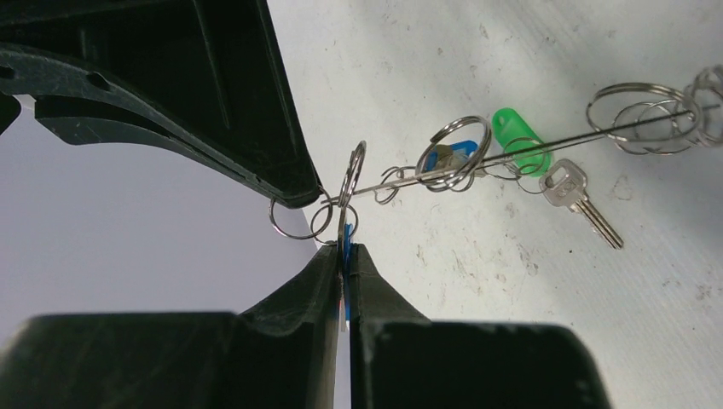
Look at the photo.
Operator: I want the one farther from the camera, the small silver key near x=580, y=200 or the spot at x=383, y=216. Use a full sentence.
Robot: Seen from the camera, of the small silver key near x=580, y=200 and the spot at x=383, y=216 the further one is the spot at x=383, y=216.
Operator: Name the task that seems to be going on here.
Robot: handling keys and rings on a rod
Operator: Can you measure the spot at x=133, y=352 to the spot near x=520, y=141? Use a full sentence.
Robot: The spot at x=133, y=352 and the spot near x=520, y=141 are 22.0 centimeters apart.
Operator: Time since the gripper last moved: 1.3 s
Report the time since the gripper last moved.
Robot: 1.3 s
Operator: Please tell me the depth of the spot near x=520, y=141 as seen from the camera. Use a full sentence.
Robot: The spot near x=520, y=141 is at a depth of 21.3 centimeters.
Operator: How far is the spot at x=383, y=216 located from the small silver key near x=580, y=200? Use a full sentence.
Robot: distance from the spot at x=383, y=216 to the small silver key near x=580, y=200 is roughly 24.2 centimeters
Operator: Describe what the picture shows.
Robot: Dark gripper fingers are at the near end of a thin metal rod that holds several metal rings, with a silver key and green and blue tags hanging in front of a scuffed white surface.
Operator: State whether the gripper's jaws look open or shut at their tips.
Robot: shut or nearly shut
